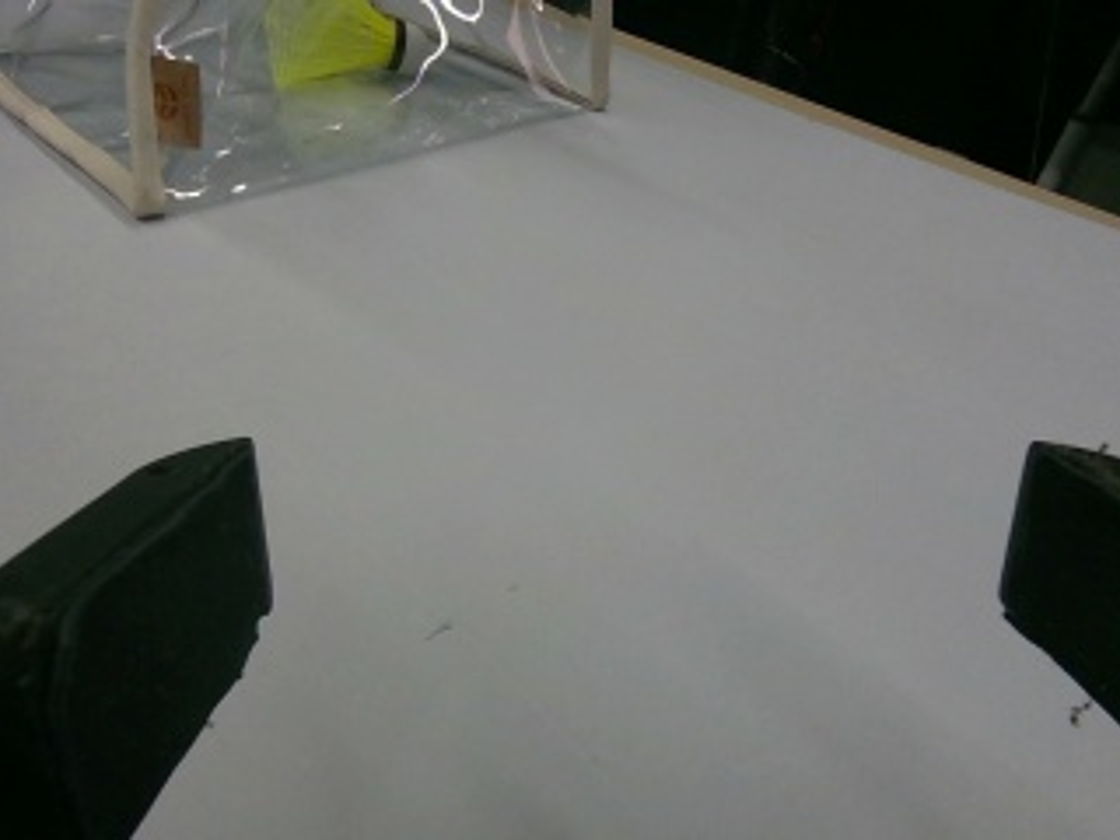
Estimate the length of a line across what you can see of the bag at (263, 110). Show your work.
Physical size ~ 28.0 cm
Edge pixels: (5, 110), (603, 110)
Size in pixels = 603 - 5 = 598 px
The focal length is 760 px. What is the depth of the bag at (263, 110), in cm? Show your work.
Distance from the camera = focal length * physical size / size in pixels = 760 * 28.0 / 598 = 35.6 cm
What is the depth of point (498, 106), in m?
0.404
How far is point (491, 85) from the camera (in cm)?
42.7
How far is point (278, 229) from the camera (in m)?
0.285
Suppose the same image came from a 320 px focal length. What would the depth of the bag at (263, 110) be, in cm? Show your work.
Distance from the camera = focal length * physical size / size in pixels = 320 * 28.0 / 598 = 15.0 cm
